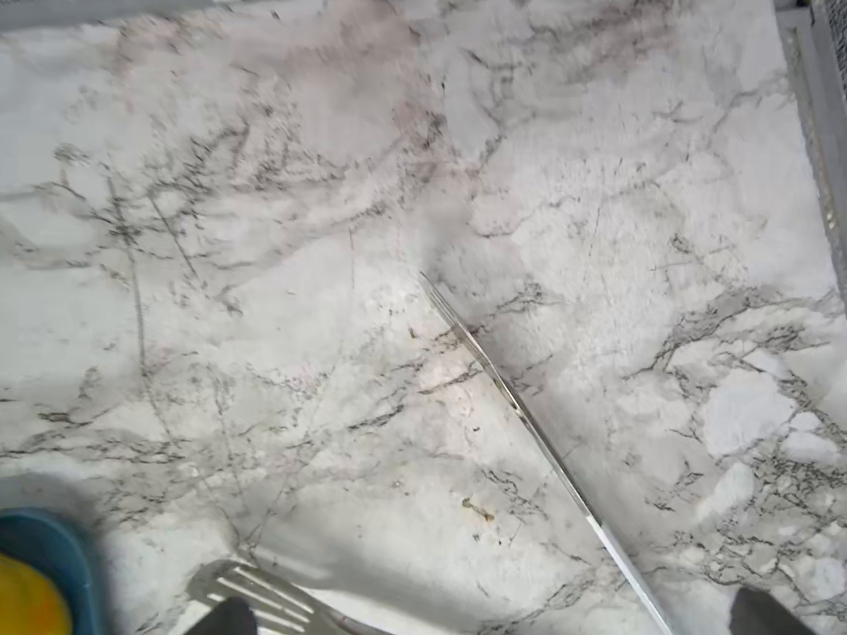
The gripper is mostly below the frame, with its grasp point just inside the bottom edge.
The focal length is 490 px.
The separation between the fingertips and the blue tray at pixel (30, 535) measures 26.6 centimetres.
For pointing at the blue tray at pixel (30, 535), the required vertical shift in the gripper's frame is down.
